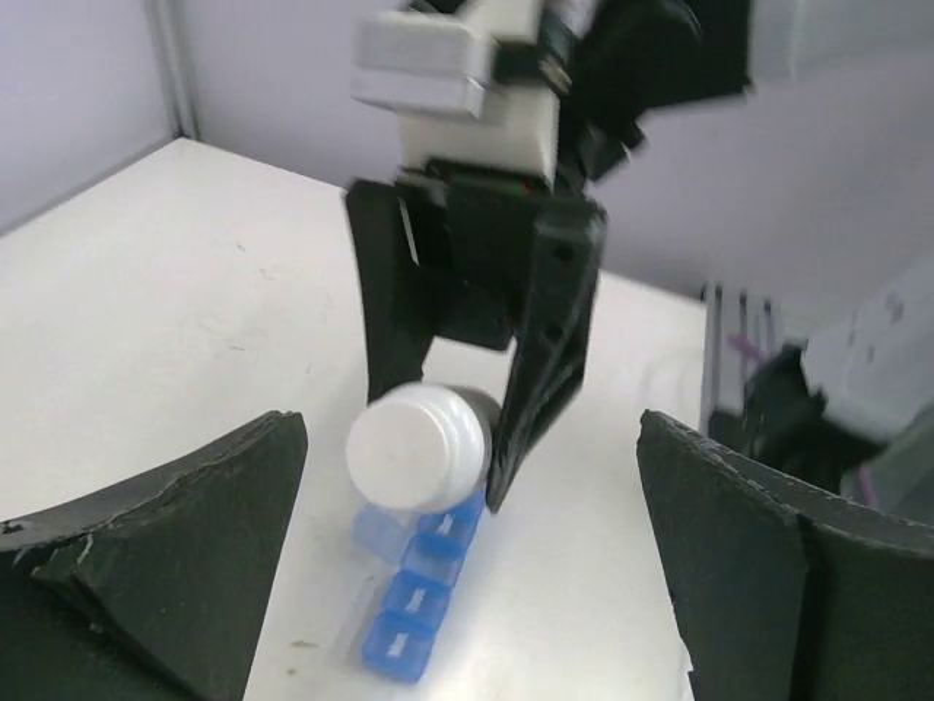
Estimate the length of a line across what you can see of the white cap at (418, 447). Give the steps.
Real size ≈ 4.6 cm
Opposite edges: (418, 383), (418, 510)
Size in pixels = 510 - 383 = 127 px
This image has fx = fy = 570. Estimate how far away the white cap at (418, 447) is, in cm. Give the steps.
Depth = focal length × real size / size in pixels = 570 × 4.6 / 127 = 20.6 cm
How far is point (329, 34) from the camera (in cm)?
65.1
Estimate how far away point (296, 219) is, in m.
0.658
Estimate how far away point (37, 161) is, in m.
0.605
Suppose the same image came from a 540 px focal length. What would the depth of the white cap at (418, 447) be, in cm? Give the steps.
Depth = focal length × real size / size in pixels = 540 × 4.6 / 127 = 19.6 cm
